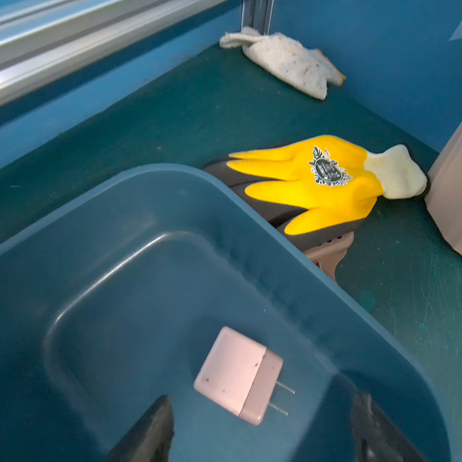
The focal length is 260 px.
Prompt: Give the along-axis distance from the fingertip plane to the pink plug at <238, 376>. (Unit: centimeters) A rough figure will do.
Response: 5 cm.

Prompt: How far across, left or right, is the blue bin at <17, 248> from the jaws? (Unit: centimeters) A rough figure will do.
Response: Left 13 cm.

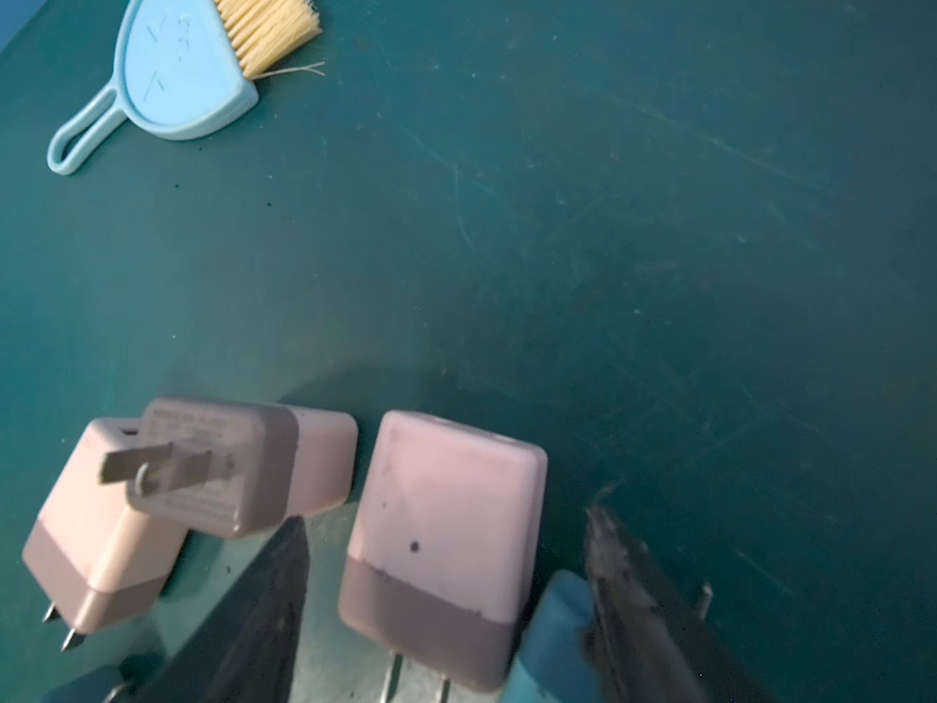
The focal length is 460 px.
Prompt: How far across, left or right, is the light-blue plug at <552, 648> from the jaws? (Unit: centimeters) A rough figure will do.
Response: Right 2 cm.

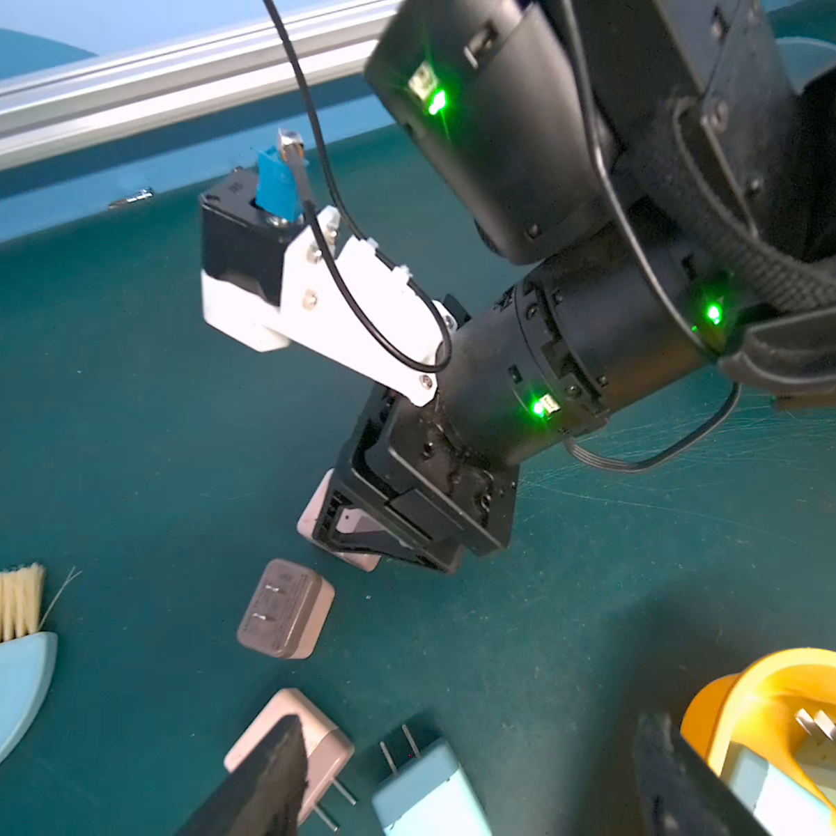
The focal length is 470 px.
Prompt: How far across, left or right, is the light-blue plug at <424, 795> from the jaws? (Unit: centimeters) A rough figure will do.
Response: Left 2 cm.

